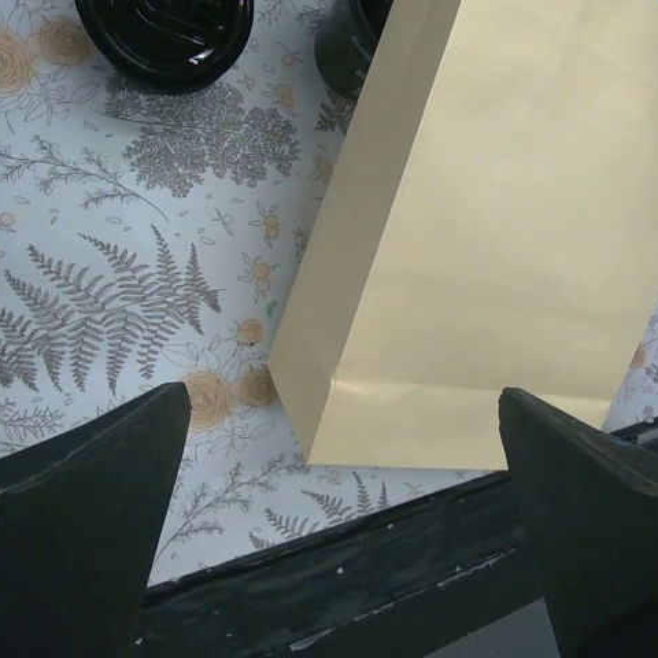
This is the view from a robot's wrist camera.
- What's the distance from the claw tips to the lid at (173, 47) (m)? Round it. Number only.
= 0.25
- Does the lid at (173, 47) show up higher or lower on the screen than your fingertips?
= higher
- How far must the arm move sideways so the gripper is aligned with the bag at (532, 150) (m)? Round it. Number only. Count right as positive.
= +0.09
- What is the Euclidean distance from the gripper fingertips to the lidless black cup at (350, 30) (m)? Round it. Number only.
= 0.26
